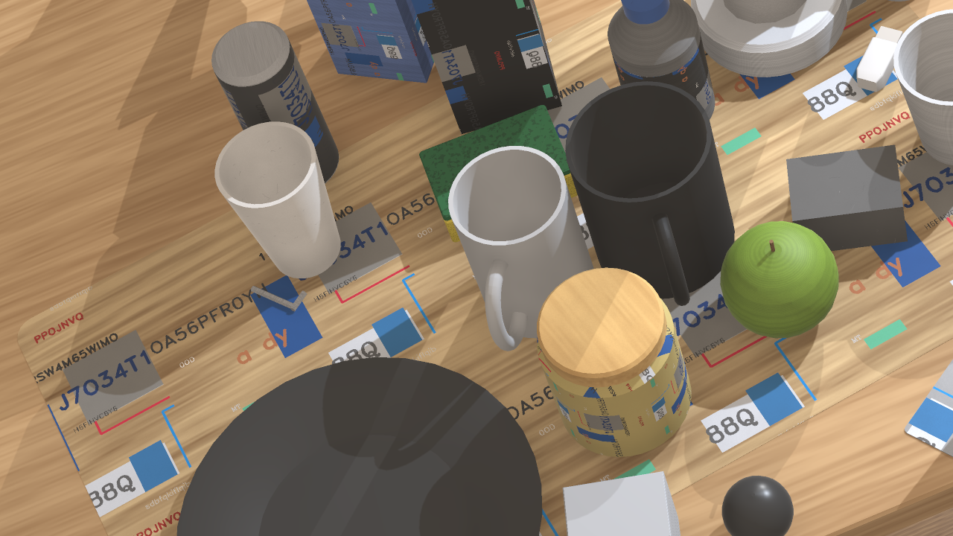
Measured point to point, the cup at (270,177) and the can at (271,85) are 0.07 m apart.
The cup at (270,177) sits 1.67 m from the camera.
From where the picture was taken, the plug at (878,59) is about 1.66 m away.
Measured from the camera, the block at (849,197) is 1.58 m away.
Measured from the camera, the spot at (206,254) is 1.71 m away.
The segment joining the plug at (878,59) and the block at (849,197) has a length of 0.13 m.
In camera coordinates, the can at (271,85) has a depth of 1.62 m.
